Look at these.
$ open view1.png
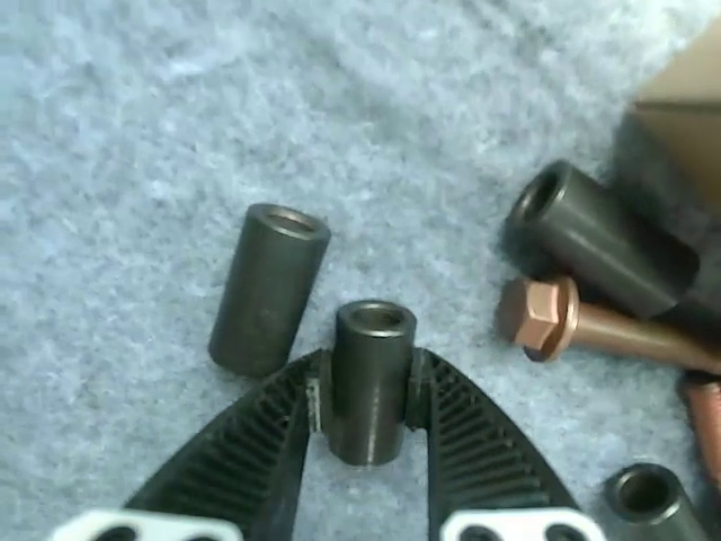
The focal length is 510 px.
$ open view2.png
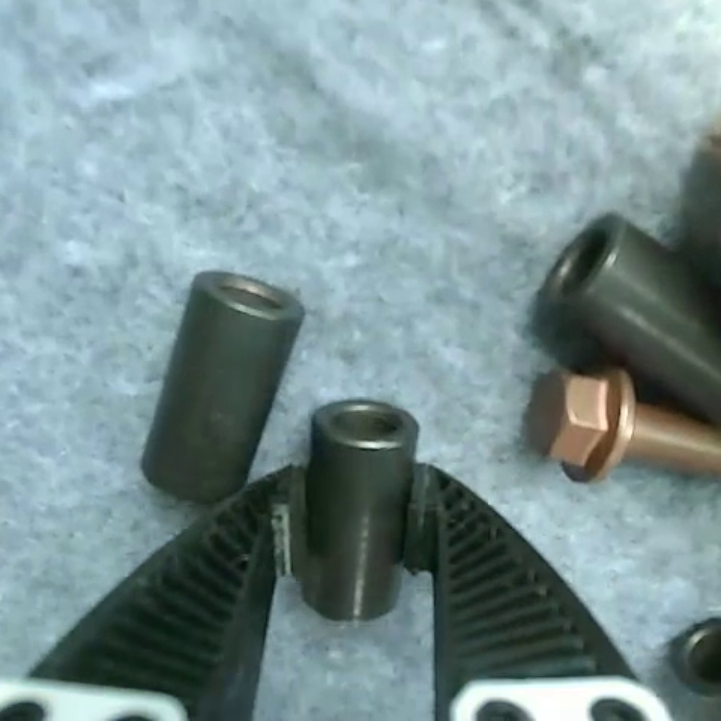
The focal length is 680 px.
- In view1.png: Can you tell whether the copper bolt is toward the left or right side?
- right
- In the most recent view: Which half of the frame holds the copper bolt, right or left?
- right
